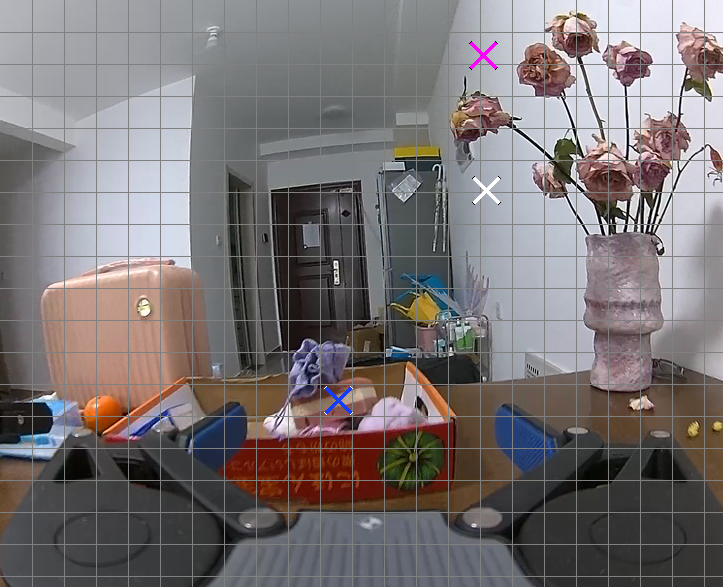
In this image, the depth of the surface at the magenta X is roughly 1572 mm.
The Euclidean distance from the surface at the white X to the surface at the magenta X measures 735 mm.
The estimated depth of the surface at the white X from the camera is 1897 mm.
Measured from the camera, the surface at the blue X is 334 mm away.
